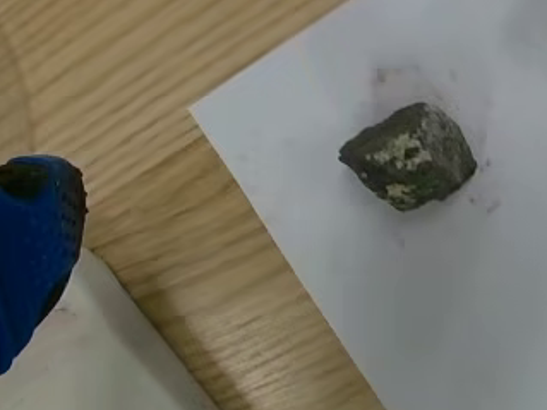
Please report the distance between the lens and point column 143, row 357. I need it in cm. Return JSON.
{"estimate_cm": 17.1}
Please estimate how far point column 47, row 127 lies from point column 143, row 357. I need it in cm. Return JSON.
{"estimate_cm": 6.2}
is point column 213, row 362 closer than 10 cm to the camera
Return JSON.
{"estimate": false}
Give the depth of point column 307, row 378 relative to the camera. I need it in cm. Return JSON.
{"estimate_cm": 17.6}
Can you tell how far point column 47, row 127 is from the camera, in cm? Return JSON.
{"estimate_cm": 16.9}
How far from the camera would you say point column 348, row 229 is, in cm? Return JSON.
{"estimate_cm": 15.9}
